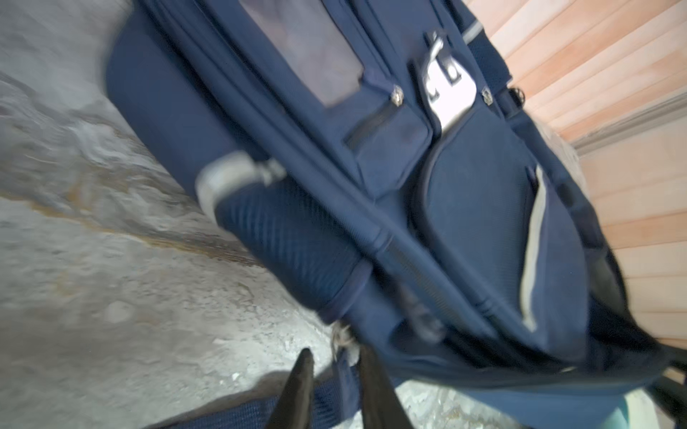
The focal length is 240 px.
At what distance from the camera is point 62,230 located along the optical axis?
0.402 ft

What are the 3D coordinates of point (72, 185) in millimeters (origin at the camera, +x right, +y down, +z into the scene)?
(-141, -18, 128)

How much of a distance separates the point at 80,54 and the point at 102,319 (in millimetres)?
147

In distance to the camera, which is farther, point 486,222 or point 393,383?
point 486,222

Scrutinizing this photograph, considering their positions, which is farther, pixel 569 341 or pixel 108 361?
pixel 569 341

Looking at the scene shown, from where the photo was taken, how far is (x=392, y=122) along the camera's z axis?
5.88 inches

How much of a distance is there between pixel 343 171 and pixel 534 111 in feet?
2.22

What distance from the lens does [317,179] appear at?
0.11 m

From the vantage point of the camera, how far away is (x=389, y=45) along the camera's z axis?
0.635ft

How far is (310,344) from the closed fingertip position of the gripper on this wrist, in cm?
8.4

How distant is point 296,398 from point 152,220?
0.13m

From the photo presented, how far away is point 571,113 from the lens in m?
0.57

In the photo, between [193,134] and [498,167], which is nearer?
[193,134]

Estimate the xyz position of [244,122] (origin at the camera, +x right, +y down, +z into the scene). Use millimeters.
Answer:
(-43, -43, 113)

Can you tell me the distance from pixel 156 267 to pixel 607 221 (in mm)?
916

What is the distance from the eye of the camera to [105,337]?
0.12 metres

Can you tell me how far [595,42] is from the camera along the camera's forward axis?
42.4 cm

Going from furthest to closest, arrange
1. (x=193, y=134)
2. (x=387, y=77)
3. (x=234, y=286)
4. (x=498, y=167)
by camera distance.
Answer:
(x=498, y=167) > (x=387, y=77) > (x=234, y=286) > (x=193, y=134)

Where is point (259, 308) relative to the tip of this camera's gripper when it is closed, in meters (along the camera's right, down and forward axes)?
(-0.051, 0.004, 0.065)

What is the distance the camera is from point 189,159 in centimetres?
10.7

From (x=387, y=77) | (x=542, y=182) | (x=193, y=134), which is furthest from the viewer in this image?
(x=542, y=182)

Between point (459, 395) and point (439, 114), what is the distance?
0.24 meters

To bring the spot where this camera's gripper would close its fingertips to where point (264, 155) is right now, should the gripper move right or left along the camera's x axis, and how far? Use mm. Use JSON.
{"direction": "left", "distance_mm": 33}

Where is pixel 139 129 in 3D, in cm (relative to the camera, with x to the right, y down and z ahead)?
(-9.5, -4.1, 11.6)

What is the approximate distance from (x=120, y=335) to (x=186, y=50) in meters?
0.14

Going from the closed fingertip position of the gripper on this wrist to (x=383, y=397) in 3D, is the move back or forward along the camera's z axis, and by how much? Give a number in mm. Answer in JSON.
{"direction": "back", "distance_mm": 28}

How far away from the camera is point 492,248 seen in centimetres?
15.4
